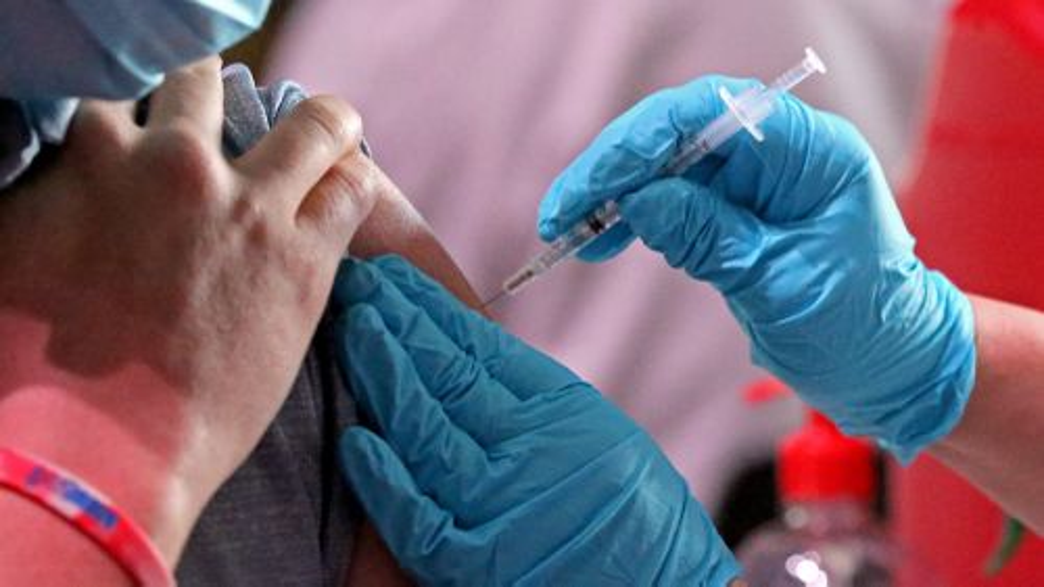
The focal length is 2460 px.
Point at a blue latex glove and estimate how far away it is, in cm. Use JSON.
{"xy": [790, 257], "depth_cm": 71.9}
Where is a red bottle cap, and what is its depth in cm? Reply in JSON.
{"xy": [819, 456], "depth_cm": 91.8}
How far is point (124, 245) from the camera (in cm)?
55.3
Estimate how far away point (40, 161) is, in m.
0.566
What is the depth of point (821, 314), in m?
0.724
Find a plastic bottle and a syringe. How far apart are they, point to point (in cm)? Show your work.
Plastic bottle: at (827, 519), depth ≈ 96.7 cm
Syringe: at (677, 166), depth ≈ 71.2 cm
Gap in the image plane ≈ 14.7 cm
Depth gap = 96.7 - 71.2 = 25.5 cm
Total distance = √(gap in the image plane² + depth gap²) = √(14.7² + 25.5²) = 29.4 cm
